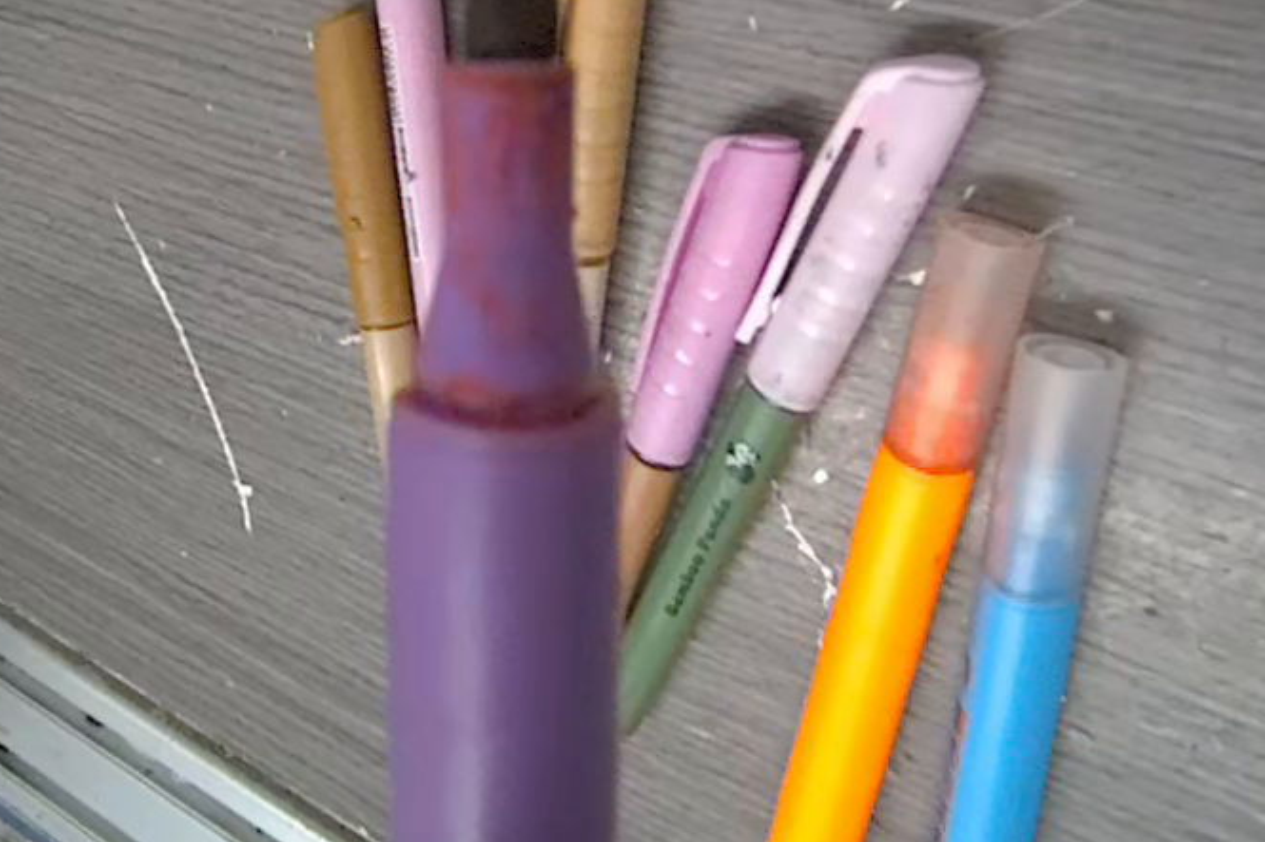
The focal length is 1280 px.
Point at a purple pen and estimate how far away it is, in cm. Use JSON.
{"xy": [497, 424], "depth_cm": 7.1}
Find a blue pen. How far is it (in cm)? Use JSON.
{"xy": [1068, 377], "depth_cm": 18.4}
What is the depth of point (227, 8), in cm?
27.0
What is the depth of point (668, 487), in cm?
22.7
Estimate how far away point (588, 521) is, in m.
0.072
